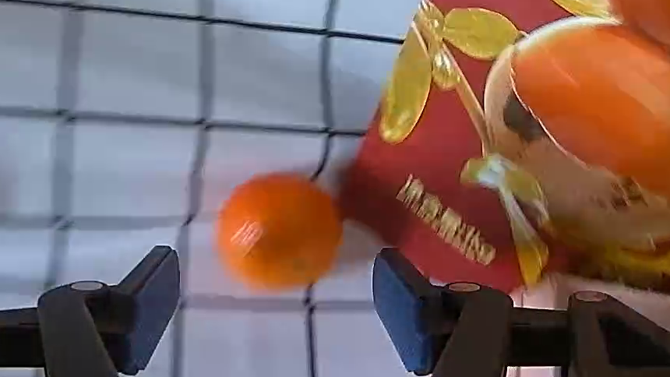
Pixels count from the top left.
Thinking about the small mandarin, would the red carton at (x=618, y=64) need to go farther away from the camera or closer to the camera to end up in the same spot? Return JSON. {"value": "farther"}
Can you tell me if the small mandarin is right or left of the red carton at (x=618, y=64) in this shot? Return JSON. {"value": "left"}
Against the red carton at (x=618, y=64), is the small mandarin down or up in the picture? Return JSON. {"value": "down"}
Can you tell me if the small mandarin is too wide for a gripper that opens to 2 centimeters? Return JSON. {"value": true}
